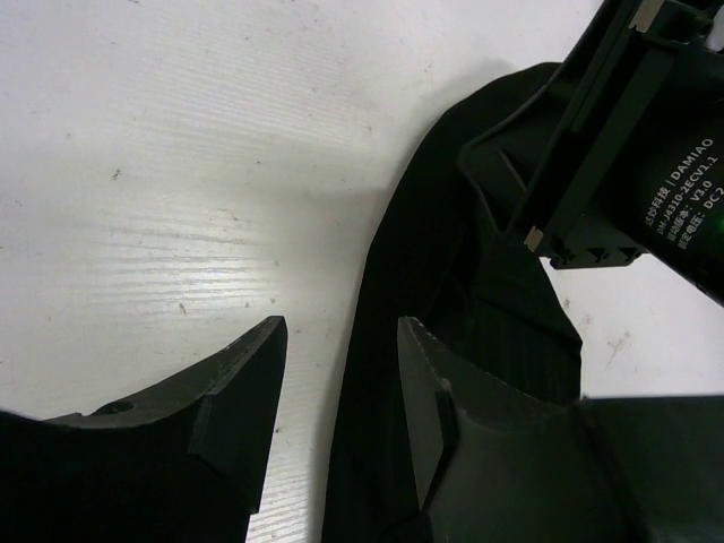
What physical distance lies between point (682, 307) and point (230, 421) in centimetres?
56.2

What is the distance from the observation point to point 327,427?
227mm

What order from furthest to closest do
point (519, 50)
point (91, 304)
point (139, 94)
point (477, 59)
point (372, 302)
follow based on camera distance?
point (519, 50)
point (477, 59)
point (372, 302)
point (139, 94)
point (91, 304)

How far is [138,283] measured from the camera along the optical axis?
188 mm

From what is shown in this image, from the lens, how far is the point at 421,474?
10.3 centimetres

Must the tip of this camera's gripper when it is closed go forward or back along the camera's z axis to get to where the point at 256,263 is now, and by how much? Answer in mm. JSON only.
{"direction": "forward", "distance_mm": 70}

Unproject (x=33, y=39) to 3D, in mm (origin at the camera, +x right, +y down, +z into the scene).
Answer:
(-132, -99, 181)

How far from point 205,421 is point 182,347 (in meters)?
0.13

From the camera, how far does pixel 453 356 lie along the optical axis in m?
0.10

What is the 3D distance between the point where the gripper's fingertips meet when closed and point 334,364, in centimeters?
9.0

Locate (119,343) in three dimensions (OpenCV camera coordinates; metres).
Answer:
(-0.097, 0.027, 0.181)

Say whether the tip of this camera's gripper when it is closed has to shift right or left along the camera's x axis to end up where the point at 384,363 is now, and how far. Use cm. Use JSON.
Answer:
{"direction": "right", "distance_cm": 2.1}

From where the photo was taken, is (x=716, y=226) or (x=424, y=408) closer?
(x=424, y=408)

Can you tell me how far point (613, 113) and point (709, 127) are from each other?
26mm

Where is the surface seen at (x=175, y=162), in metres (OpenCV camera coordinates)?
(-0.083, -0.054, 0.205)

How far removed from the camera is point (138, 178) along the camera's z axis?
19.5cm

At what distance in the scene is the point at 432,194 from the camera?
0.27 m

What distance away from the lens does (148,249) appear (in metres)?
0.19

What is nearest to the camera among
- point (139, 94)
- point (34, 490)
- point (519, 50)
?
point (34, 490)

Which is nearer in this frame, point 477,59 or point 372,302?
point 372,302

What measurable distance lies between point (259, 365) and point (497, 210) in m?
0.14

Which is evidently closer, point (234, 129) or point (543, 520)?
point (543, 520)

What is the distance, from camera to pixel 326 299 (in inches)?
9.37

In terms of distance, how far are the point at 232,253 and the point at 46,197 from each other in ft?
0.26

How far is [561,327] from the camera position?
1.105ft

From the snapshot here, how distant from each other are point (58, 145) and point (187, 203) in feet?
0.18

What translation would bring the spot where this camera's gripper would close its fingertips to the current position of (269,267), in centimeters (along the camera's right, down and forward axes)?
(-3.8, -2.2, 7.3)
